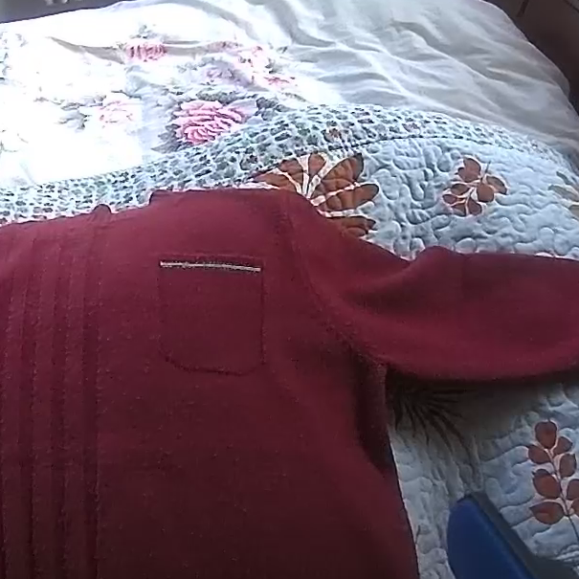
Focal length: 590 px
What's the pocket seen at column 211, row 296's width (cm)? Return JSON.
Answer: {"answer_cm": 8.5}
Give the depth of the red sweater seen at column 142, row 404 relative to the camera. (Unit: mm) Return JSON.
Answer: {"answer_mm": 435}
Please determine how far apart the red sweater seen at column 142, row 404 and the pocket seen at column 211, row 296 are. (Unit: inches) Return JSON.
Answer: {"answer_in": 4.5}
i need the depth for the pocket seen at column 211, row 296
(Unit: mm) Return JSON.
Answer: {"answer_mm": 492}
